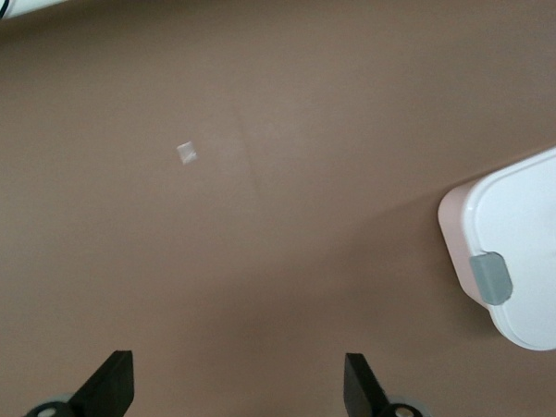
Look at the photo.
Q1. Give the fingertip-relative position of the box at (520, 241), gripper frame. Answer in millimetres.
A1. right 326, up 19 and forward 275

